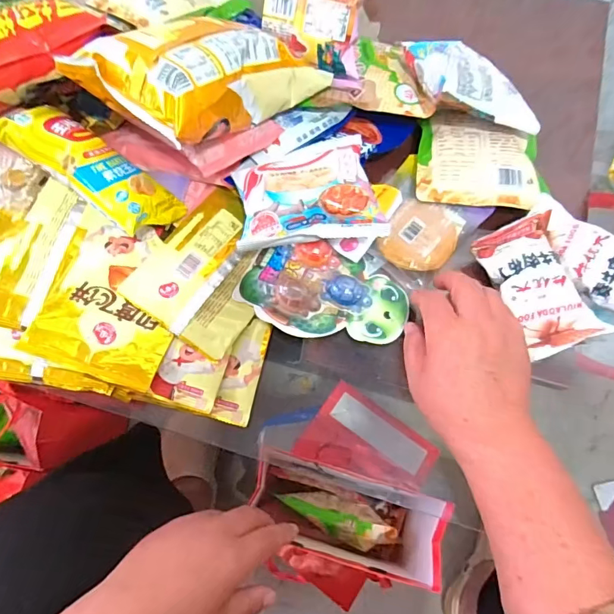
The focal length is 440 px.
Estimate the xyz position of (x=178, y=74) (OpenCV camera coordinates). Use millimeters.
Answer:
(-92, -166, 311)

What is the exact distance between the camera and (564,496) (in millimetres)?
286

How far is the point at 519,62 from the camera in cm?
80.7

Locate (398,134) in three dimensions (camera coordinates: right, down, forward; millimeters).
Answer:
(95, -180, 452)

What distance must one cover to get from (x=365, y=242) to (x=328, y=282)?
2.11 inches

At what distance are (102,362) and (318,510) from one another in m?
0.280

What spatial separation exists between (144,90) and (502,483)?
0.376 m

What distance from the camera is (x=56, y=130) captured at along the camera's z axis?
1.154ft

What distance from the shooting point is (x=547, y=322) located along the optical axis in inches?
14.88

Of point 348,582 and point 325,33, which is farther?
point 348,582

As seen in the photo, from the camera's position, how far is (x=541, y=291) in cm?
37.7

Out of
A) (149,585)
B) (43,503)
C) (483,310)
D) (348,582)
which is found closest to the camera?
(149,585)

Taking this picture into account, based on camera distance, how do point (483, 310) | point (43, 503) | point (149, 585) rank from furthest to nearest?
point (43, 503) → point (483, 310) → point (149, 585)

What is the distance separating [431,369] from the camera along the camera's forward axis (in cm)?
33.1

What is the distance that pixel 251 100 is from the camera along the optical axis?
0.383 meters

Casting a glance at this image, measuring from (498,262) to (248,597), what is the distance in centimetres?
34.6

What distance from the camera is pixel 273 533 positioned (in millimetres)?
358

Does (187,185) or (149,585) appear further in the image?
(187,185)

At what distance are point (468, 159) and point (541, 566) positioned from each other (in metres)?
0.341

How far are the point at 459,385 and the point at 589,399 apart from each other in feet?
2.231

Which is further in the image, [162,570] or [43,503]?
[43,503]

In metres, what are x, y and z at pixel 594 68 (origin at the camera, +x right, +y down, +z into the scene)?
(0.517, -0.429, 0.782)

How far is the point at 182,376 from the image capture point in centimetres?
35.8
